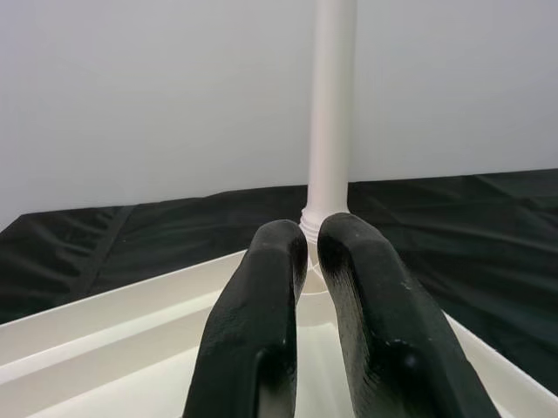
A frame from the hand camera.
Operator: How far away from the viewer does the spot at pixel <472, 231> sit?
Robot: 0.424m
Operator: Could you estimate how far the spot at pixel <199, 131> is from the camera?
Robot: 0.458m
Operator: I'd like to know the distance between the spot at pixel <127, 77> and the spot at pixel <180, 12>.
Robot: 0.097m
